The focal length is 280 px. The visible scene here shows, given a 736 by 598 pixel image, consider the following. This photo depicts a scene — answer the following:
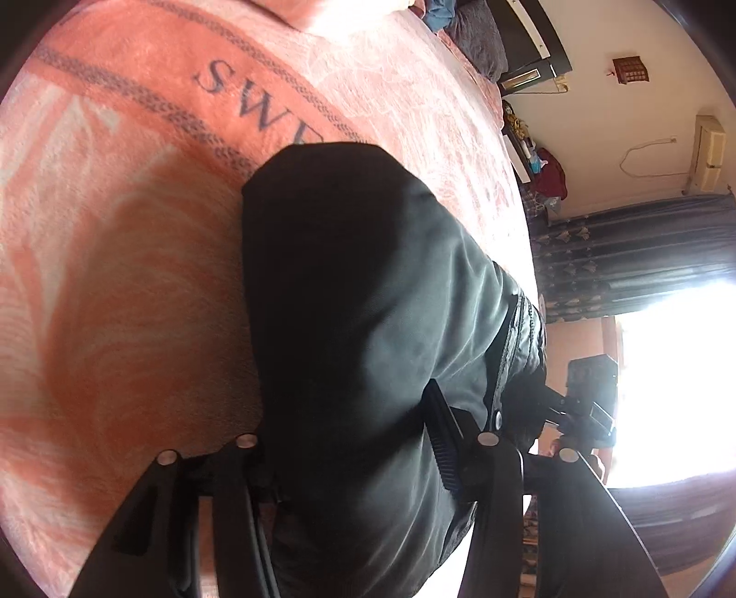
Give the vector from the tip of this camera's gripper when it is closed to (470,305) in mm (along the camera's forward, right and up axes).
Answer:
(5, 52, 38)

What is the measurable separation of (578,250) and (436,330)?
266.3cm

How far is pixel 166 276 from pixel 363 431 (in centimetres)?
9.3

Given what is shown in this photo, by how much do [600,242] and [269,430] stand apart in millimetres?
2771

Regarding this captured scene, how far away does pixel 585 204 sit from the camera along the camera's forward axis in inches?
76.52

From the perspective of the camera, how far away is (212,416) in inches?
3.78

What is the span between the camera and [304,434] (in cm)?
8.1

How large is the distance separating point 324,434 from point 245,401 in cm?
4.6

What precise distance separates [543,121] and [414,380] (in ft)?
6.962

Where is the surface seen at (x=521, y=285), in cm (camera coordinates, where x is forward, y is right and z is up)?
(49.3, 30.0, 5.3)

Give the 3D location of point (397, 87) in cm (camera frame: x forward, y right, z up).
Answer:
(26.4, 3.7, 27.7)

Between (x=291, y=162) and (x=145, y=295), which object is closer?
(x=145, y=295)

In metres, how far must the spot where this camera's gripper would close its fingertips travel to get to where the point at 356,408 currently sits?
0.045

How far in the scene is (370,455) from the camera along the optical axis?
86 millimetres

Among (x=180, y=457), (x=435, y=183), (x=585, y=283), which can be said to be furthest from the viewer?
(x=585, y=283)

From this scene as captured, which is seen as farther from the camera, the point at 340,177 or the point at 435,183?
the point at 435,183

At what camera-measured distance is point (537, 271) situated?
220.8 centimetres

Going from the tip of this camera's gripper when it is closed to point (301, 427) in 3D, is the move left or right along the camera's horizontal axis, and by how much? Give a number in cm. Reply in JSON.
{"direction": "left", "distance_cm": 2.0}

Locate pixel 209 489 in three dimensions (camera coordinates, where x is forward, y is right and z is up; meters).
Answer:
(0.063, -0.048, -0.053)

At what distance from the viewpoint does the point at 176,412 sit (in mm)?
85

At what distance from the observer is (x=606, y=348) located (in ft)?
5.528

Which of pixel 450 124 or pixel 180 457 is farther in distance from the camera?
pixel 450 124

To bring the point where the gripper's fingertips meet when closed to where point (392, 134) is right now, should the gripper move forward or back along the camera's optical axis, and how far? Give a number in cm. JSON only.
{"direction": "forward", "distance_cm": 9.8}

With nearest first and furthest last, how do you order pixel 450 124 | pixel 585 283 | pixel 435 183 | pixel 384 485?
pixel 384 485 → pixel 435 183 → pixel 450 124 → pixel 585 283

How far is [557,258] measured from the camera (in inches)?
82.41

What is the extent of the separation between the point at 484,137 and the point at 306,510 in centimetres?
73.6

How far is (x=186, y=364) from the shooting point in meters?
0.092
